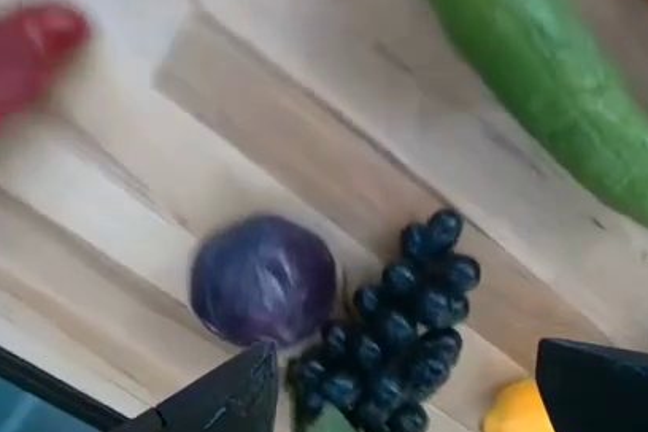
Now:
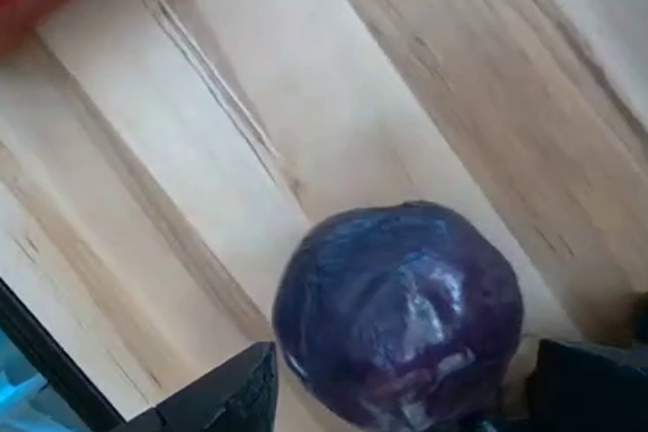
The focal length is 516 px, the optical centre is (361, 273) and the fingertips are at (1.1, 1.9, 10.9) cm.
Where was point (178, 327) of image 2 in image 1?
[139, 337]
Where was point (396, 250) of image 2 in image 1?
[247, 247]
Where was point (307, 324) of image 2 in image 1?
[211, 303]
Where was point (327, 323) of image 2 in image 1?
[222, 299]
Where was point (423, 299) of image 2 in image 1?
[269, 272]
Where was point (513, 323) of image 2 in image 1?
[329, 271]
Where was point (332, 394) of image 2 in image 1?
[237, 337]
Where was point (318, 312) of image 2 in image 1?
[215, 294]
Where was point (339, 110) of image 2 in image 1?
[198, 172]
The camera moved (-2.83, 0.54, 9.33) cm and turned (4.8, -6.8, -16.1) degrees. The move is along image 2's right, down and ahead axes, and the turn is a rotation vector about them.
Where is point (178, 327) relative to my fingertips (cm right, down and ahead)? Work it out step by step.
Match in image 1: (139, 337)
Lens distortion: small, but there's too little parallax to triangulate reliably
Estimated depth ≈ 20.1 cm
Right of the camera = (x − centre x) × depth / focal length = (178 − 361) × 20.1 / 516 = -7.1 cm
Down from the camera = (y − centre y) × depth / focal length = (327 − 273) × 20.1 / 516 = 2.1 cm
Offset = (right, down, depth) − fingertips = (-7.1, 2.1, 20.1) − (1.1, 1.9, 10.9) = (-8.2, 0.2, 9.2) cm
Would the fingertips close on that exact spot? no
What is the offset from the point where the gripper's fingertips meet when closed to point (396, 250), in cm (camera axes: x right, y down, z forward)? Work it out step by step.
Match in image 1: (247, 247)
Lens distortion: small
Corrected for the turn = (247, 247) rotated by (-4.8, 6.8, 16.1) degrees = (315, 268)
Disparity in x = 315 − 396 = -81 px
Pixels from centre = 315 − 361 = -46 px
Depth = (focal length × move right − pixels from centre × move ahead) / disparity = (516 × (-2.83) − (-46) × 9.33) / (-81) = (-1460.28 − (-429.18)) / (-81) = -1031.1 / (-81) = 12.7 cm
Right of the camera = (x − centre x) × depth / focal length = (396 − 361) × 12.7 / 516 = 0.9 cm
Down from the camera = (y − centre y) × depth / focal length = (250 − 273) × 12.7 / 516 = -0.6 cm
Offset = (right, down, depth) − fingertips = (0.9, -0.6, 12.7) − (1.1, 1.9, 10.9) = (-0.2, -2.5, 1.8) cm
Would the fingertips close on that exact spot? no
